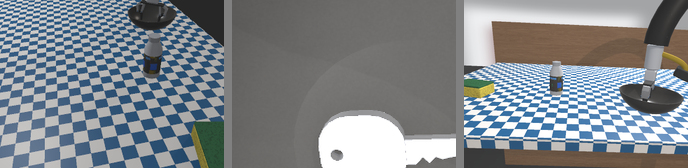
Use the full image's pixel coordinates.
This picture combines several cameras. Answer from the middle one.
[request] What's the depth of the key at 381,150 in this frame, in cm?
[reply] 12.2 centimetres
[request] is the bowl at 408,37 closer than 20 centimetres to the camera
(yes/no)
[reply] yes
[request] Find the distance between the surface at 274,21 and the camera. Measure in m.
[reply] 0.109 metres
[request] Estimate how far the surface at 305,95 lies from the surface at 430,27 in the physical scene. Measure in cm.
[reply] 4.2 centimetres
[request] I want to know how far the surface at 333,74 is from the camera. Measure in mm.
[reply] 119 millimetres
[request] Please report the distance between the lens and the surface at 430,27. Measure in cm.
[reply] 10.7 centimetres
